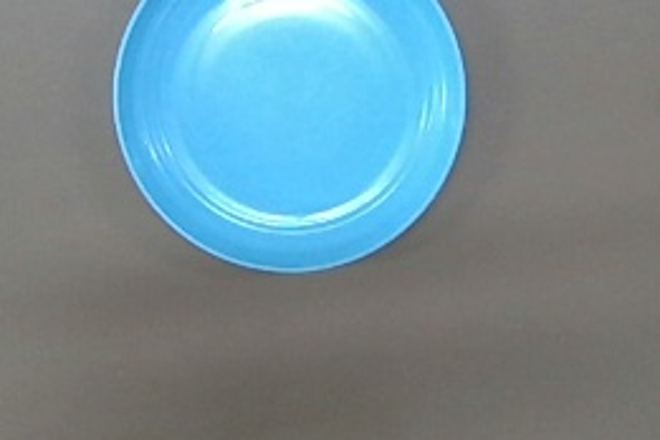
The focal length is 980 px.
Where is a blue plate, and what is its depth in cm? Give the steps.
Pixel: (289, 84)
Edge pixels: (115, 97), (464, 97)
Apparent size = 464 - 115 = 349 px
Physical size ≈ 19.6 cm
Distance = focal length * physical size / apparent size = 980 * 19.6 / 349 = 55.0 cm
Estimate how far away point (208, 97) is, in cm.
56.6
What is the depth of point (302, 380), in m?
0.593
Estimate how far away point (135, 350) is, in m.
0.591
